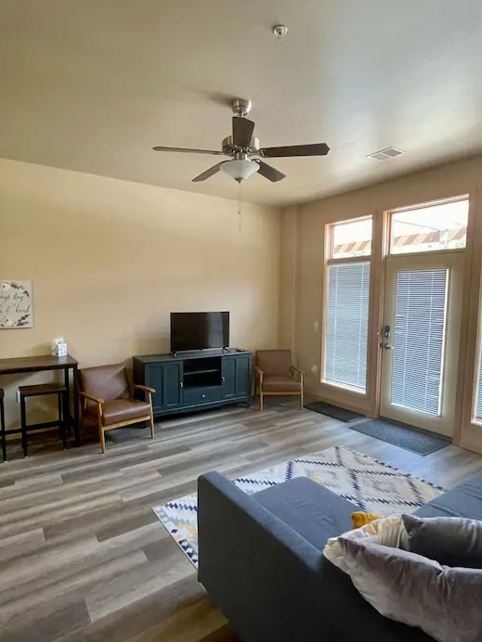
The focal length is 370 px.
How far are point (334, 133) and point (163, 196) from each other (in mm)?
2412

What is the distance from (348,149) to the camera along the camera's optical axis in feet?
12.0

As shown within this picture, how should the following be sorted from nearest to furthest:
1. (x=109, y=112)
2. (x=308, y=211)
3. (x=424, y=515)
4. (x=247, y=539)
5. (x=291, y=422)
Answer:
(x=247, y=539) < (x=424, y=515) < (x=109, y=112) < (x=291, y=422) < (x=308, y=211)

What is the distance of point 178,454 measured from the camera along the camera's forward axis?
3.63m

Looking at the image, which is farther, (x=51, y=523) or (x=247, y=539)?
(x=51, y=523)

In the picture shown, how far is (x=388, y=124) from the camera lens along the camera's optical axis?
315cm

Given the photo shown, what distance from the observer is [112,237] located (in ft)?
14.7

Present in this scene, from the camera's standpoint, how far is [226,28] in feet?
6.54

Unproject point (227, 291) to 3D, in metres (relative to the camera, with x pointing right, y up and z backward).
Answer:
(-0.23, 0.43, -5.57)

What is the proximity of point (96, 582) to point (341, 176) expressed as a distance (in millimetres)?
4494

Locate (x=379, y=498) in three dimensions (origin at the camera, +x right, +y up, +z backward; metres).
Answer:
(1.06, -1.38, -2.88)

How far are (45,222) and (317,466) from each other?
3.83 m

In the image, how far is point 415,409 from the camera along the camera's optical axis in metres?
4.48

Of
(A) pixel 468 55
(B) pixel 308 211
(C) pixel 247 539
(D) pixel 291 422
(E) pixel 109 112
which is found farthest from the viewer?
(B) pixel 308 211

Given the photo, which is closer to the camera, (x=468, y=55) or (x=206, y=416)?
(x=468, y=55)

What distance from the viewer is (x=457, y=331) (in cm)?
406

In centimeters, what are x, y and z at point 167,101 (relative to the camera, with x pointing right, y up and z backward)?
(-54, 159, -269)

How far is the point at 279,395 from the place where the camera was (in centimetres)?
557

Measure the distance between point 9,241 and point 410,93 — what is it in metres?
3.90

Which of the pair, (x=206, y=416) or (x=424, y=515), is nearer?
(x=424, y=515)

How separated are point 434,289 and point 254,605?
3.79m

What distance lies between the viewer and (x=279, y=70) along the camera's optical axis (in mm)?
2390

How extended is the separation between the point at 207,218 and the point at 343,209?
1900 millimetres
